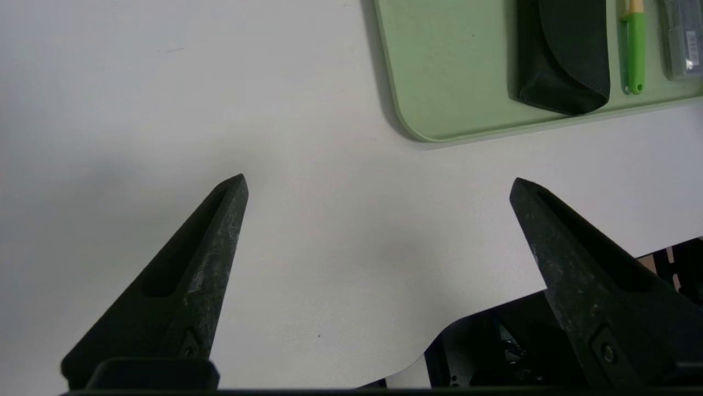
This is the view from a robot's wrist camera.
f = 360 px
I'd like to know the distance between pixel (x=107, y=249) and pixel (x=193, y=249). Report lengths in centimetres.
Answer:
Estimated: 17.3 cm.
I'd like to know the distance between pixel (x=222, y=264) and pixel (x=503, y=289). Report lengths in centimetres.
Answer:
Estimated: 26.6 cm.
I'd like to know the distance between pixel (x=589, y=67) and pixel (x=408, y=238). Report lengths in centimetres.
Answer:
Estimated: 20.2 cm.
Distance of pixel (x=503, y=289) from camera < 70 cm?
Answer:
Yes.
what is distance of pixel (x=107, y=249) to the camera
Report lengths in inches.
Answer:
Approximately 8.6 in.
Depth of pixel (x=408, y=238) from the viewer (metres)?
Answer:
It's roughly 0.277 m from the lens.
